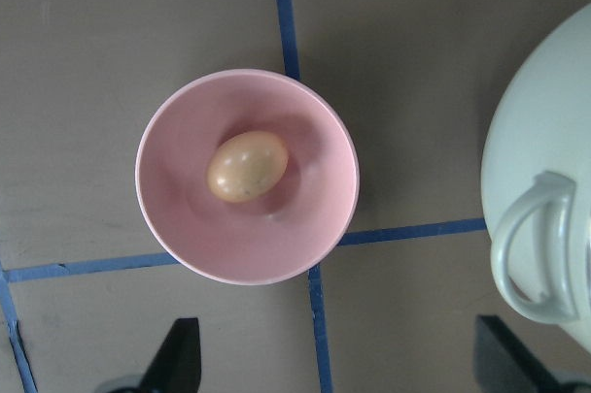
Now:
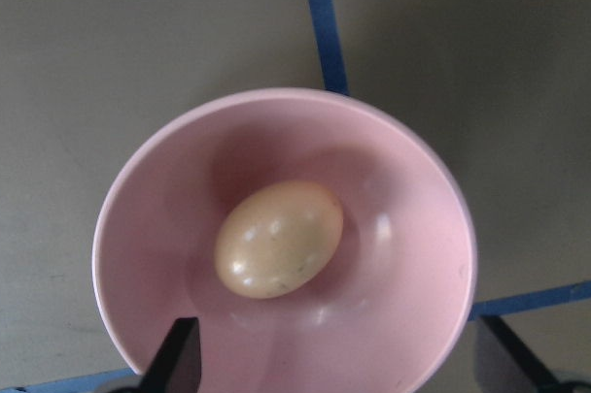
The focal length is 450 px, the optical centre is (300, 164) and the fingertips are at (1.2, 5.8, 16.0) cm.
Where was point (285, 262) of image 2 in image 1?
[249, 178]
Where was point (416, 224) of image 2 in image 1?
[331, 165]
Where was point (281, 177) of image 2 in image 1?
[254, 131]
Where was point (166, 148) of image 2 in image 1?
[186, 98]
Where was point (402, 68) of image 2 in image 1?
[334, 70]
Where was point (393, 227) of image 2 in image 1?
[319, 170]
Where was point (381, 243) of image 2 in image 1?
[312, 179]
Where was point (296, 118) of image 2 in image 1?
[268, 91]
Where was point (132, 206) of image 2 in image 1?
[161, 133]
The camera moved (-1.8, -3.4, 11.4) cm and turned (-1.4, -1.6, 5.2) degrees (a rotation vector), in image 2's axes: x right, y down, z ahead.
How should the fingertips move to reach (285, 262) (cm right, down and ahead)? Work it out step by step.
Same point in image 1: (249, 178)
Lens distortion: small
Corrected for the turn = (249, 178) rotated by (1.4, 1.6, -5.2) degrees = (263, 171)
Parallax in y = 171 - 262 = -91 px
Pixels from centre = 171 - 164 = 7 px
Depth = (focal length * move down - pixels from centre * move ahead) / parallax = (450 * (-3.4) - 7 * 11.4) / (-91) = (-1530 - 79.8) / (-91) = -1609.8 / (-91) = 17.7 cm
Right of the camera = (x - centre x) * depth / focal length = (285 - 300) * 17.7 / 450 = -0.6 cm
Down from the camera = (y - centre y) * depth / focal length = (262 - 164) * 17.7 / 450 = 3.9 cm
From the fingertips = (right, down, depth) - fingertips = (-0.6, 3.9, 17.7) - (1.2, 5.8, 16.0) = (-1.8, -1.9, 1.7) cm
Would closing now pinch that exact spot? no
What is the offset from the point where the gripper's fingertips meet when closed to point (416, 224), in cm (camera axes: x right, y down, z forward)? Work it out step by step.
Same point in image 1: (331, 165)
Lens distortion: small
Corrected for the turn = (331, 165) rotated by (1.4, 1.6, -5.2) degrees = (343, 151)
Parallax in x = 343 - 416 = -73 px
Pixels from centre = 343 - 300 = 43 px
Depth = (focal length * move right - pixels from centre * move ahead) / parallax = (450 * (-1.8) - 43 * 11.4) / (-73) = (-810 - 490.2) / (-73) = -1300.2 / (-73) = 17.8 cm
Right of the camera = (x - centre x) * depth / focal length = (416 - 300) * 17.8 / 450 = 4.6 cm
Down from the camera = (y - centre y) * depth / focal length = (224 - 164) * 17.8 / 450 = 2.4 cm
From the fingertips = (right, down, depth) - fingertips = (4.6, 2.4, 17.8) - (1.2, 5.8, 16.0) = (3.4, -3.4, 1.8) cm
Would closing now pinch that exact spot? no
